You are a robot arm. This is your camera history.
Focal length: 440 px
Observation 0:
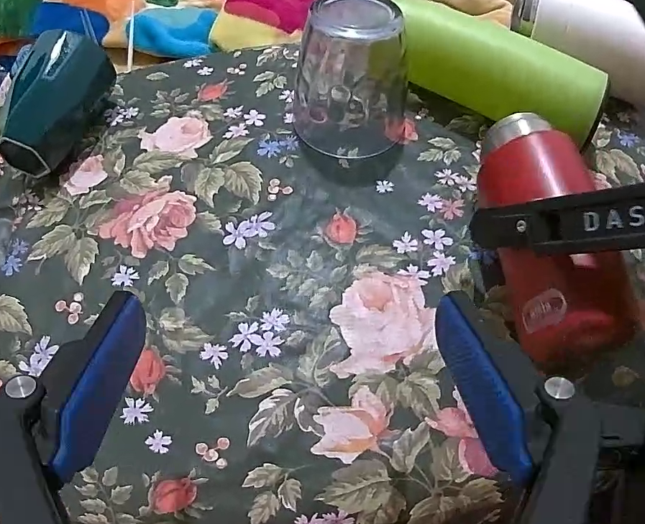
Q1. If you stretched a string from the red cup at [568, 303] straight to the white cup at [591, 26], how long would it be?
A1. 23.8 centimeters

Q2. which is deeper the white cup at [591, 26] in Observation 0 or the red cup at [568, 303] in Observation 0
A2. The white cup

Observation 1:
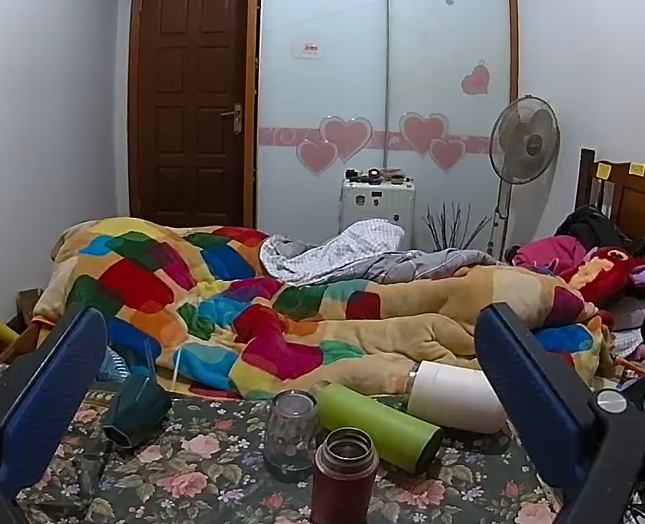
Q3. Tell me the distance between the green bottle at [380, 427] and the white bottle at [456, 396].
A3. 10.9 centimeters

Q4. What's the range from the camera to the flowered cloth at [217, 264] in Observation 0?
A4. 23.3 centimeters

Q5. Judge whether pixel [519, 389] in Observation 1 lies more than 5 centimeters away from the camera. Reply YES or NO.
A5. YES

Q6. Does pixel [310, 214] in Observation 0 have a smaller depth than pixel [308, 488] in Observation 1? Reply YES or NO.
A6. YES

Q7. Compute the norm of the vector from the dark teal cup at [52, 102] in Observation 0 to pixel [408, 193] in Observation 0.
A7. 23.3 centimeters

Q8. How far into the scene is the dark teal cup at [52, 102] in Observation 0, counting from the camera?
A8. 23.0 centimeters

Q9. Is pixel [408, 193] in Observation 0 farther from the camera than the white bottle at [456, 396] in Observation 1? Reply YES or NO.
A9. NO

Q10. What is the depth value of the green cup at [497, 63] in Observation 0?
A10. 24.6 centimeters

